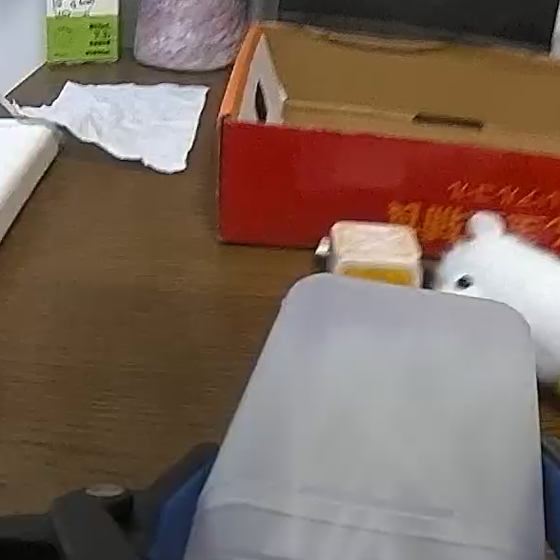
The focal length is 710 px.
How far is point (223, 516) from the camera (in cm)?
11.0
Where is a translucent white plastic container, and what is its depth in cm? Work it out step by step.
Position in the image: (378, 443)
Endpoints: (217, 460), (541, 465)
Apparent size = √((541 - 217)² + (465 - 460)²) = 324 px
Physical size ≈ 5.8 cm
Depth = focal length · physical size / apparent size = 710 · 5.8 / 324 = 12.7 cm
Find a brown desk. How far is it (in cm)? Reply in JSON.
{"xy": [83, 329], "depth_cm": 30.2}
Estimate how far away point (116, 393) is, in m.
0.272
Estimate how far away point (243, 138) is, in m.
0.340
